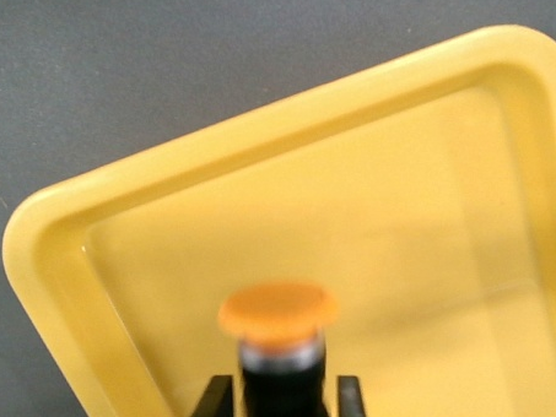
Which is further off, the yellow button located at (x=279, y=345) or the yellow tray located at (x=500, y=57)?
yellow tray
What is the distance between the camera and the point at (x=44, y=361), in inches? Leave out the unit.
10.6
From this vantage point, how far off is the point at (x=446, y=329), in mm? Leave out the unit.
248
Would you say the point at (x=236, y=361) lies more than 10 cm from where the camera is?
yes
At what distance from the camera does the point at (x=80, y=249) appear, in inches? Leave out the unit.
9.4
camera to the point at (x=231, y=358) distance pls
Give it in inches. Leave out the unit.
10.1
